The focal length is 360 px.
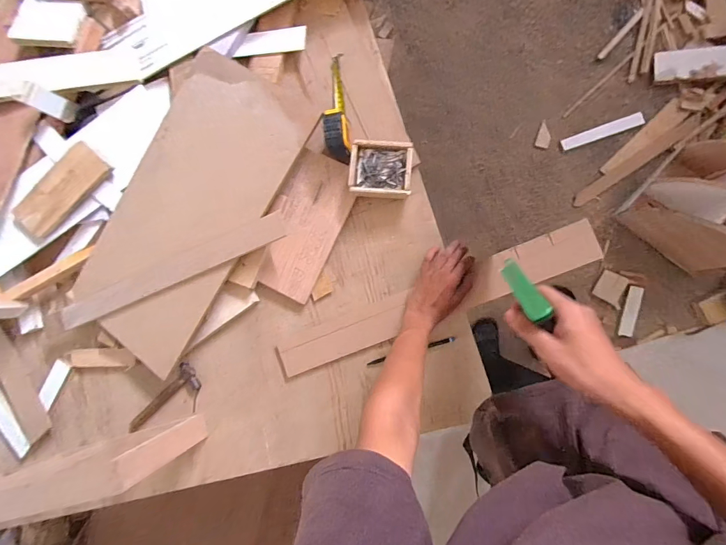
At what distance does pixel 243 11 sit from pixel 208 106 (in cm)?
21.2

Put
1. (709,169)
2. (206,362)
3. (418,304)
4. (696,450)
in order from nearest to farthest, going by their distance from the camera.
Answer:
(696,450), (418,304), (206,362), (709,169)

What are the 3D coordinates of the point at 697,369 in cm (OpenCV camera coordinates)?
(112.0, 32.6, 119.3)

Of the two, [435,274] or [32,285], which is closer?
[435,274]

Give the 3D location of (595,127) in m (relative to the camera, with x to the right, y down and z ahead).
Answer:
(0.835, -0.521, 1.279)

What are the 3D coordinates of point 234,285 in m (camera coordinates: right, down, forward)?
(-0.252, 0.026, 0.709)

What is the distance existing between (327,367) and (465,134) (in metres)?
1.129

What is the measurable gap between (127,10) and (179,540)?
163.9 cm

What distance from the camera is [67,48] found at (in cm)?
78.5

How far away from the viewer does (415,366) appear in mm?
499

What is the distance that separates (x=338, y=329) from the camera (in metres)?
0.696

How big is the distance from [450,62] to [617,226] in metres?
0.878

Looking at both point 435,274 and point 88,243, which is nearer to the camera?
point 435,274

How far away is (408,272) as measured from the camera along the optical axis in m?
0.668

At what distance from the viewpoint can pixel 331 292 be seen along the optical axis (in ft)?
2.306

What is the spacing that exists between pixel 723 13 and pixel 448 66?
89.1 cm

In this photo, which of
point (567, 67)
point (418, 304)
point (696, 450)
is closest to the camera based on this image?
point (696, 450)

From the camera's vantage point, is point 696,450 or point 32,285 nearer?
point 696,450

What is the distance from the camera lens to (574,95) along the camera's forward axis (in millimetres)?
1295

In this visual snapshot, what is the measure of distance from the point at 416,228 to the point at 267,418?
1.543ft

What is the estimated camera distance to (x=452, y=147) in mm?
1428

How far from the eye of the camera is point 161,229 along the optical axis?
0.784m

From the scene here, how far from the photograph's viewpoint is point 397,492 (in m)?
0.298
